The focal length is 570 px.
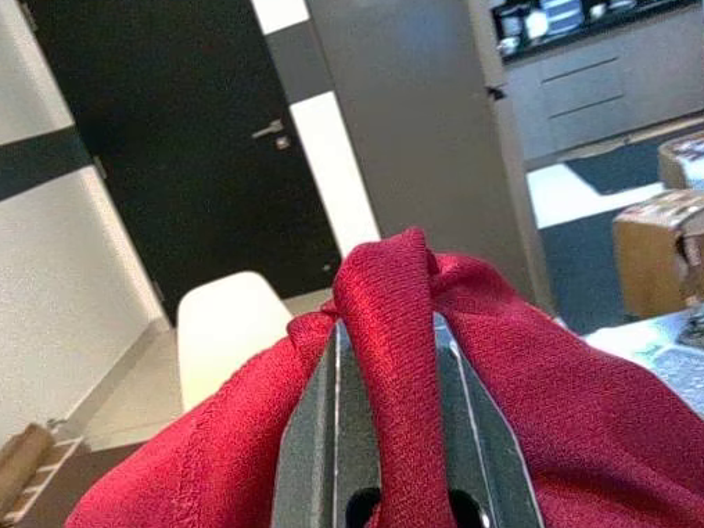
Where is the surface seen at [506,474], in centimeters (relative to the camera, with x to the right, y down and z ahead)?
(1.9, 2.6, 7.0)

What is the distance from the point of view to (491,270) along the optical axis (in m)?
0.142

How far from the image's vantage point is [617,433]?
10.2cm

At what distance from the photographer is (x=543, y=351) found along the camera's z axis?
110 millimetres

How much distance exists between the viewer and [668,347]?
0.577m

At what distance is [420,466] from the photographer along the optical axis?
70 mm

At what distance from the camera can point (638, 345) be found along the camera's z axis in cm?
59.5

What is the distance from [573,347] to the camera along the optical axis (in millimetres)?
112

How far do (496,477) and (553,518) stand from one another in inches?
0.91

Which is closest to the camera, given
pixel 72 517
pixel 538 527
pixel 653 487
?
pixel 538 527

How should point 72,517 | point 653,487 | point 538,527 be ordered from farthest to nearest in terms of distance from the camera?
point 72,517
point 653,487
point 538,527

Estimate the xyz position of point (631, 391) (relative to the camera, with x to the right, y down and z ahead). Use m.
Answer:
(0.053, 0.024, 0.109)

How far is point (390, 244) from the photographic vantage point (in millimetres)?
102

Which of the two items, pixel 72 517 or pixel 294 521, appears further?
pixel 72 517

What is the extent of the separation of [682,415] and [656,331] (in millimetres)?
638

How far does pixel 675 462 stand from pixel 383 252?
0.066 m

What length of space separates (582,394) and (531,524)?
0.044 meters

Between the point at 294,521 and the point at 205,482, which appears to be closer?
the point at 294,521

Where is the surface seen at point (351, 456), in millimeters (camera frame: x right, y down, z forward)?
(0, 24, 72)

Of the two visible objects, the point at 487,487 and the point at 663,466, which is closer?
the point at 487,487

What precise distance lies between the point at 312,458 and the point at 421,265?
39mm

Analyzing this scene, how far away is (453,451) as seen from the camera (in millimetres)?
72
